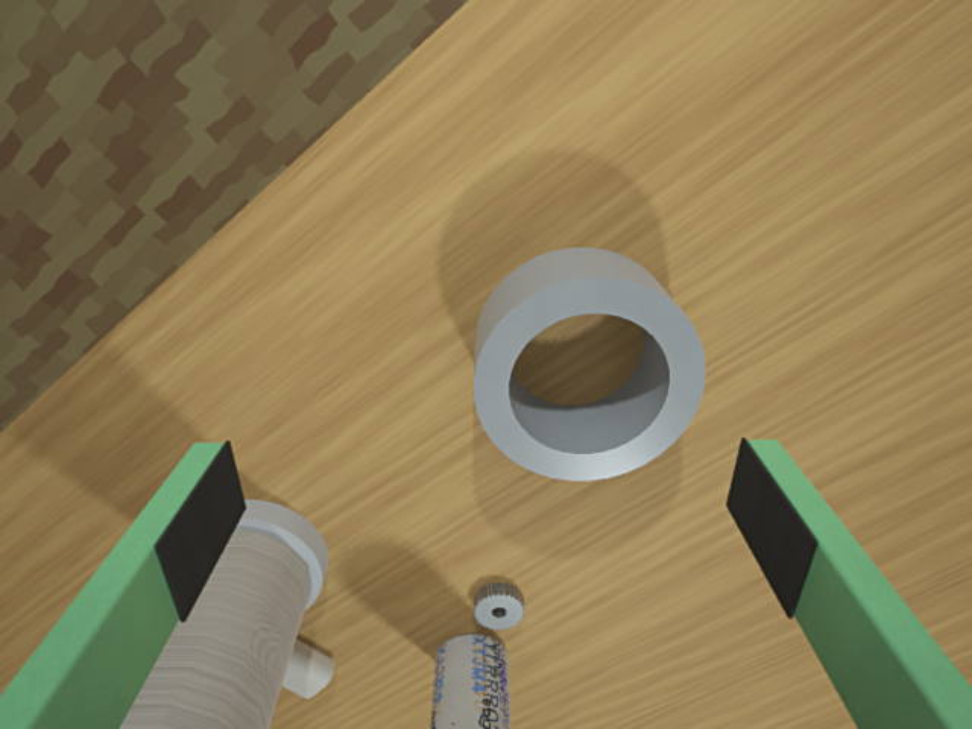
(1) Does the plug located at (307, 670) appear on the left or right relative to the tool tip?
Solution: left
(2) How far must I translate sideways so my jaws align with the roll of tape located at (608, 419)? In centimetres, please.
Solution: 6.6 right
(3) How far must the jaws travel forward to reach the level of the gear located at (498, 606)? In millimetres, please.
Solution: 182
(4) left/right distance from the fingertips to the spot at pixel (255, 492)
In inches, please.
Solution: 5.6 left
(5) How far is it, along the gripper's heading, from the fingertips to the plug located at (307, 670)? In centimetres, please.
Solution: 17.3
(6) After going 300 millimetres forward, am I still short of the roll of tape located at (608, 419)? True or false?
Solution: false
